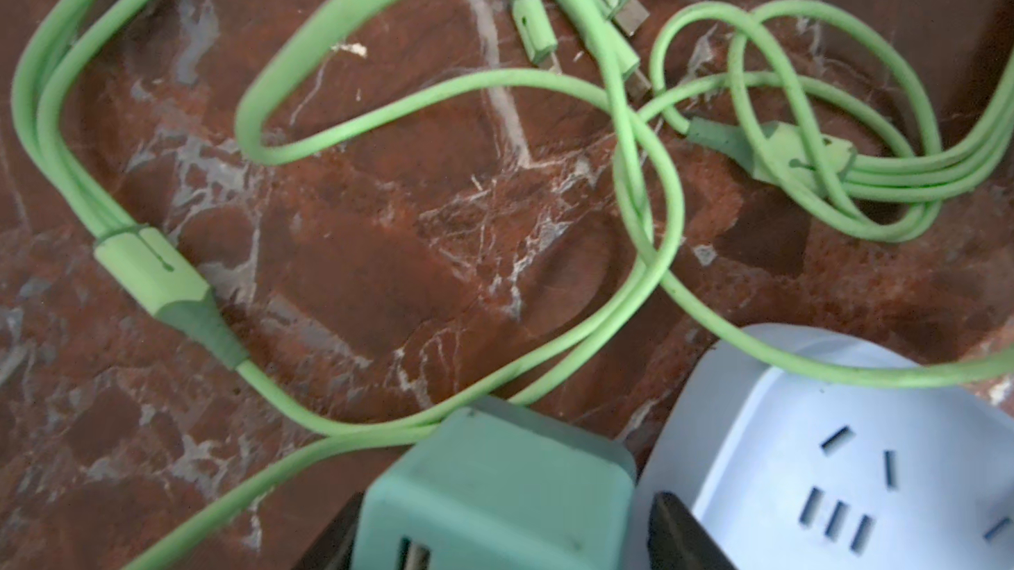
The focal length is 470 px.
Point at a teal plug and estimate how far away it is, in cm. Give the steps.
Location: (498, 512)
Edge pixels: (360, 515), (619, 566)
Size in pixels = √((619 - 360)² + (566 - 515)²) = 264 px
Actual size ≈ 3.9 cm
Distance = focal length · actual size / size in pixels = 470 · 3.9 / 264 = 6.9 cm
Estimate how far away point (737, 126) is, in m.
0.128
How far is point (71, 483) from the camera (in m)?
0.122
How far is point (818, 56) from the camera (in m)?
0.133
